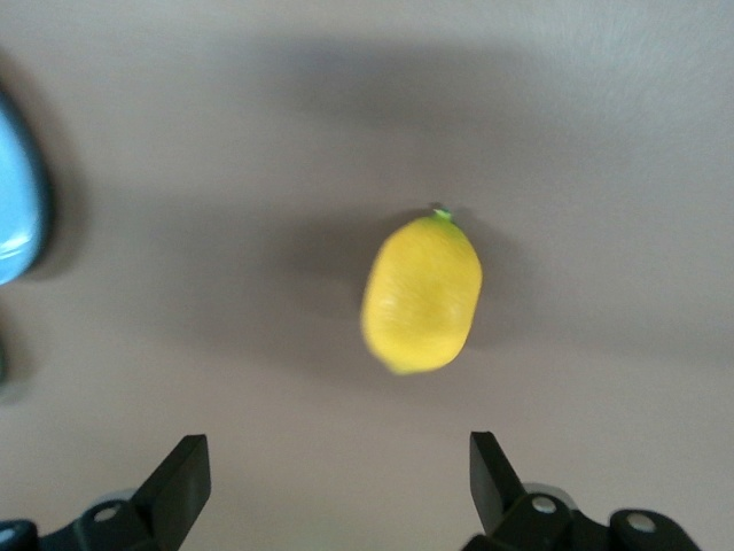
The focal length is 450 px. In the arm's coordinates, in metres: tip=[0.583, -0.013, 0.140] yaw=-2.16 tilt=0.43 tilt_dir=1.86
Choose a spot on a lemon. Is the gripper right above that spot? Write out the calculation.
Lemon: pixel (421, 295)
Where the gripper would land: (394, 318)
Gap right in the image ≈ 0.014 m
Gap up in the image ≈ 0.014 m
Image right, in the arm's axes = (cos(yaw), sin(yaw)) = (cos(-2.16), sin(-2.16)) = (-0.556, -0.831)
Image up, in the arm's axes = (-sin(yaw), cos(yaw)) = (0.831, -0.556)
Move = gap right * image right + gap up * image up = 0.014 * (-0.556, -0.831) + 0.014 * (0.831, -0.556) = (0.004, -0.019) m
New position = tip + move = (0.583, -0.013) + (0.004, -0.019) = (0.587, -0.032) m
Length of the move = sqrt(0.004^2 + (-0.019)^2) = 0.019 m
Lined up (within 0.02 m)? 0.019 < 0.02, so yes
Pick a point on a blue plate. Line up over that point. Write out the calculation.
Blue plate: pixel (16, 195)
Where the gripper would land: (394, 318)
Gap right in the image ≈ -0.304 m
Gap up in the image ≈ 0.040 m
Image right, in the arm's axes = (cos(yaw), sin(yaw)) = (cos(-2.16), sin(-2.16)) = (-0.556, -0.831)
Image up, in the arm's axes = (-sin(yaw), cos(yaw)) = (0.831, -0.556)
Move = gap right * image right + gap up * image up = -0.304 * (-0.556, -0.831) + 0.040 * (0.831, -0.556) = (0.202, 0.230) m
New position = tip + move = (0.583, -0.013) + (0.202, 0.230) = (0.785, 0.217) m
Length of the move = sqrt(0.202^2 + 0.230^2) = 0.306 m
Already lined up (within 0.02 m)? 0.306 >= 0.02, so no
